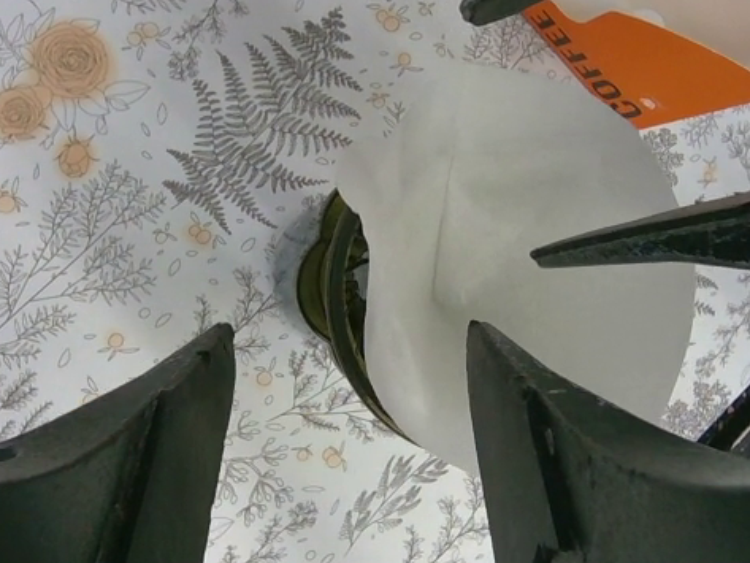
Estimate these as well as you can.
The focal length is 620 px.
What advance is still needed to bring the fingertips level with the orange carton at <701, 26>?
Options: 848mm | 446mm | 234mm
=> 234mm
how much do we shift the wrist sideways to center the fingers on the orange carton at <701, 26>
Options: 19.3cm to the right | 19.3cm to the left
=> 19.3cm to the right
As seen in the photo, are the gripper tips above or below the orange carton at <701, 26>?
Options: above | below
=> below
